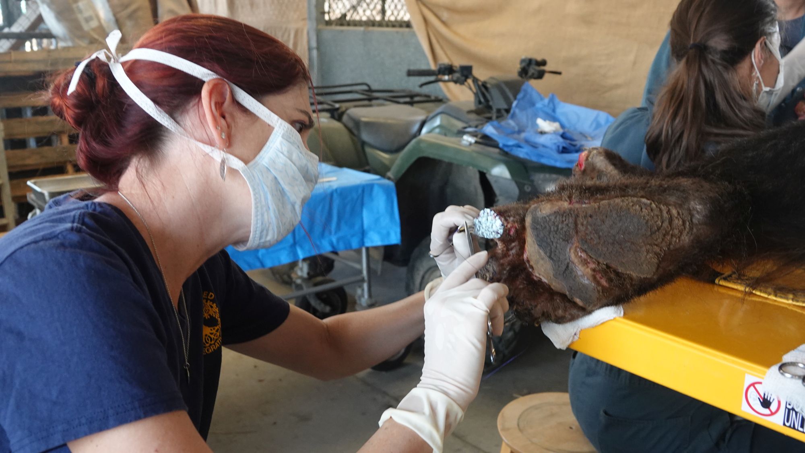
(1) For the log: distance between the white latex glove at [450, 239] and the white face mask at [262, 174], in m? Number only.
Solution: 0.22
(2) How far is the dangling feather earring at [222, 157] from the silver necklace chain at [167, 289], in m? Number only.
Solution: 0.14
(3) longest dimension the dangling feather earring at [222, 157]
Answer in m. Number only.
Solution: 0.05
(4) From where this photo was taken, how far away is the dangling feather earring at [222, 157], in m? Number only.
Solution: 0.89
